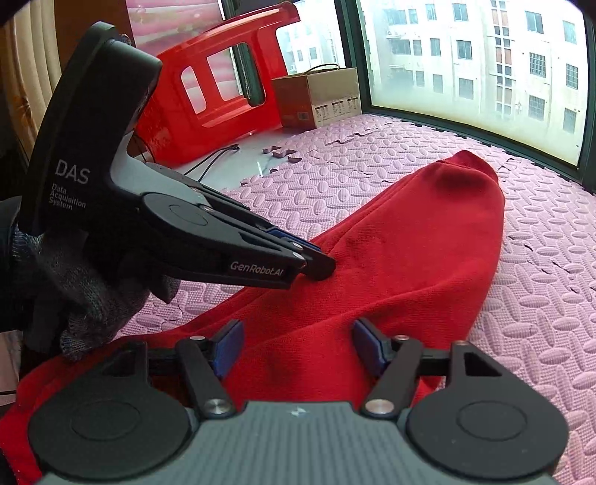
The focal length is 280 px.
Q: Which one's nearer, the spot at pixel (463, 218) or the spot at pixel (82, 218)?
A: spot at pixel (82, 218)
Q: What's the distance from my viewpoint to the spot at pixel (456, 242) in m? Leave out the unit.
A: 0.181
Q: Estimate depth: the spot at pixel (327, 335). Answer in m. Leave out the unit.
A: 0.147
